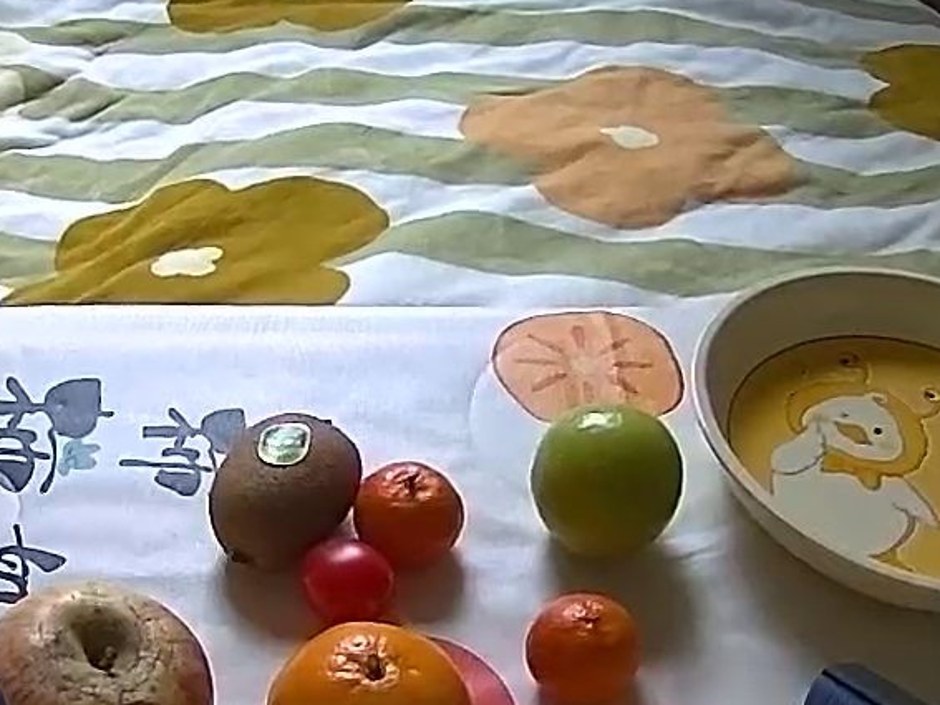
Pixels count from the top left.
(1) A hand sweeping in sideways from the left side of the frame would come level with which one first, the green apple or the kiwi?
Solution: The kiwi.
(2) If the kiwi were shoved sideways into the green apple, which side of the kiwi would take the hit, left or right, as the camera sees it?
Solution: Right.
